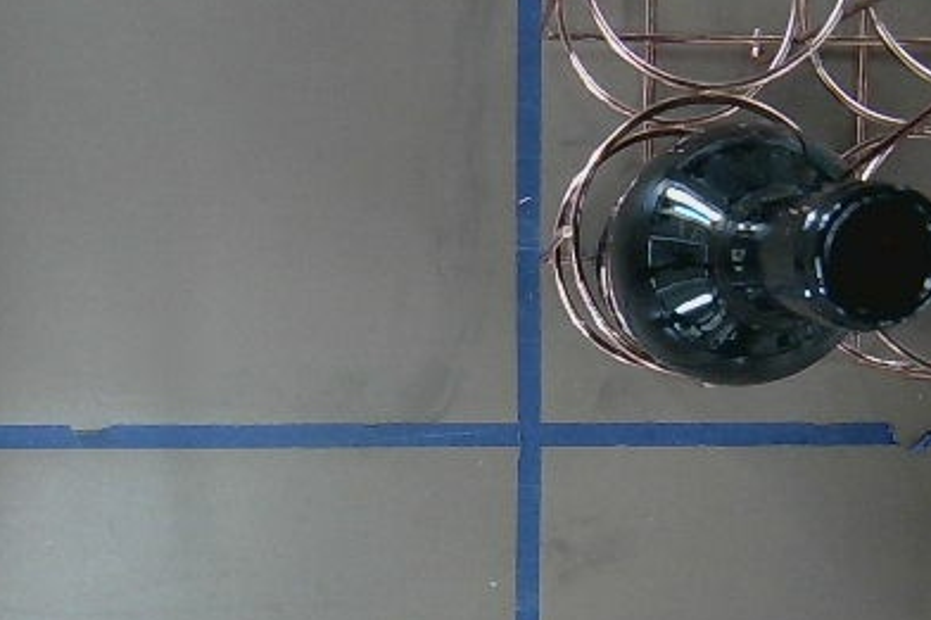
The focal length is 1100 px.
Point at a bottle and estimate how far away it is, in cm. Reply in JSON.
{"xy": [749, 252], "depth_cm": 25.6}
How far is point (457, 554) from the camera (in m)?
0.464
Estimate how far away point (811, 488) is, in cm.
46.4
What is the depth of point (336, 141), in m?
0.447
